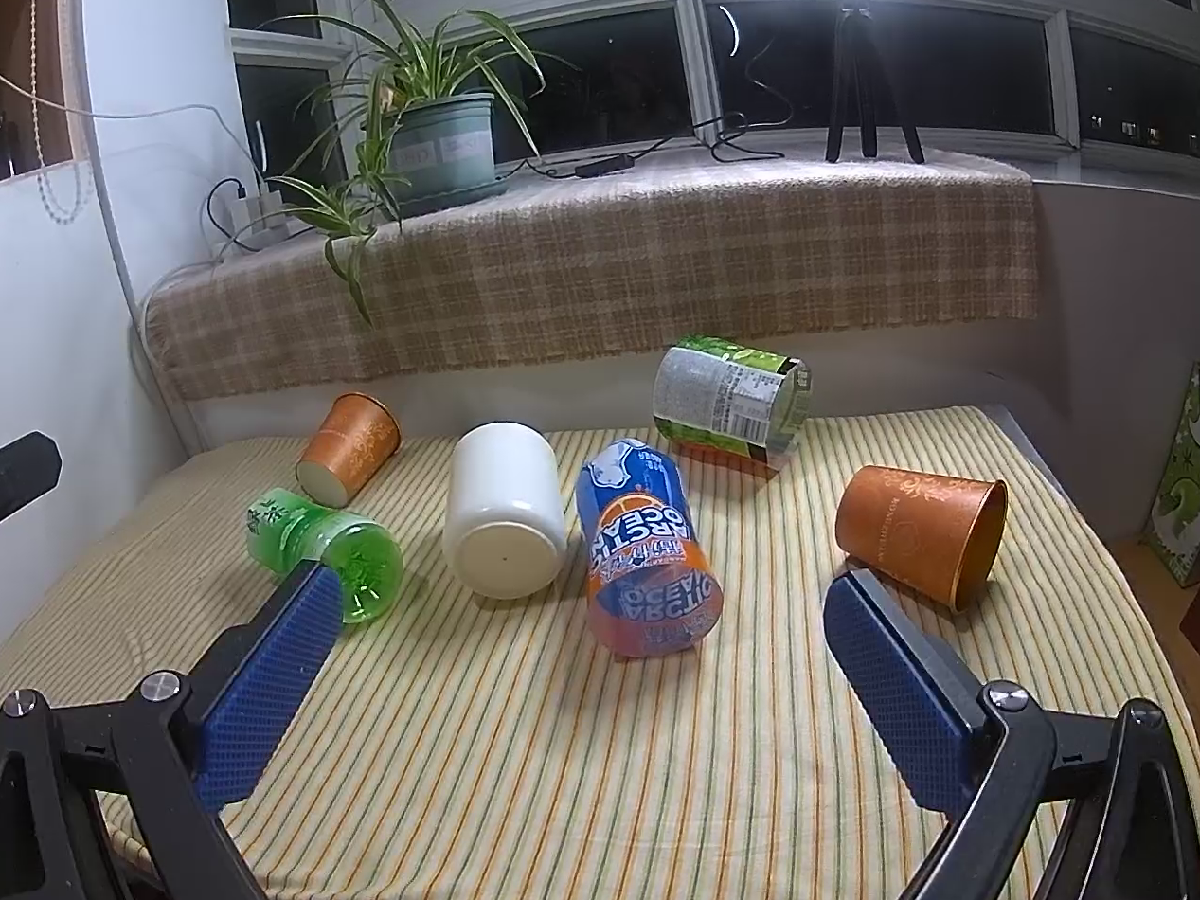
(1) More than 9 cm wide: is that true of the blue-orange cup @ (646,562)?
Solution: no
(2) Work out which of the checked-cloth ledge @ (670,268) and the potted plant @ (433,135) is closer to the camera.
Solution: the checked-cloth ledge
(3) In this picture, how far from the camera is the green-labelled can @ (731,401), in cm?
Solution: 38.5 cm
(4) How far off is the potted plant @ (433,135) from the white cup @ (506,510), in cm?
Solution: 42.7 cm
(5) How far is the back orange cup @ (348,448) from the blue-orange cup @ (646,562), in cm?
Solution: 29.6 cm
